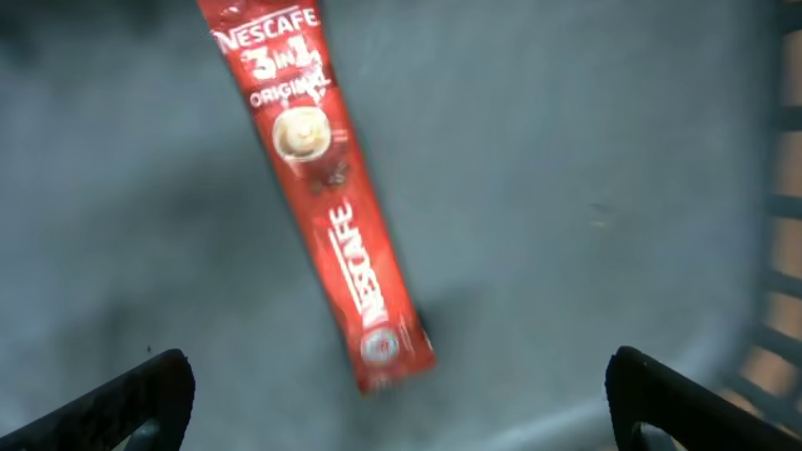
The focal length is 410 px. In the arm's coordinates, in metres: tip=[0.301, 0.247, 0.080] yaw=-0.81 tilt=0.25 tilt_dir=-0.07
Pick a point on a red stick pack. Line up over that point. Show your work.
Red stick pack: pixel (266, 31)
Going straight down, the gripper lands at: (369, 271)
Offset right in the picture ≈ -0.032 m
Offset up in the picture ≈ 0.081 m
Picture right, in the arm's axes = (cos(yaw), sin(yaw)) = (cos(-0.81), sin(-0.81)) = (0.689, -0.724)
Picture up, in the arm's axes = (-sin(yaw), cos(yaw)) = (0.724, 0.689)
Move = offset right × picture right + offset up × picture up = -0.032 × (0.689, -0.724) + 0.081 × (0.724, 0.689) = (0.037, 0.079) m
New position = tip + move = (0.301, 0.247) + (0.037, 0.079) = (0.338, 0.326) m
Distance to move = √(0.037² + 0.079²) = 0.087 m
Lined up before moving (within 0.02 m)? 0.087 ≥ 0.02, so no
